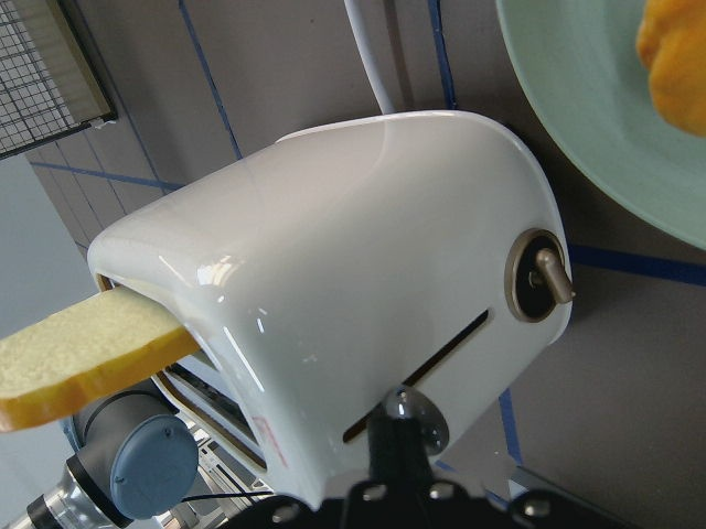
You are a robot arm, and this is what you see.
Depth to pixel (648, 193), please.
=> Its depth is about 18.6cm.
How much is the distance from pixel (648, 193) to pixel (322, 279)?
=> That's roughly 12.3cm.
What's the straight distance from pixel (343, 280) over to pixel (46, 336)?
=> Around 15.7cm.
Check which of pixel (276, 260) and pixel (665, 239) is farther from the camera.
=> Probably pixel (665, 239).
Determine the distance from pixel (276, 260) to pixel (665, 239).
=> Best guess: 16.0cm.
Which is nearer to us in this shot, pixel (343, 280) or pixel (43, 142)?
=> Pixel (343, 280).
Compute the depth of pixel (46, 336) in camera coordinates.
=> Estimated at 23.5cm.
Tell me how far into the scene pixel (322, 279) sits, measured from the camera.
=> Roughly 16.6cm.
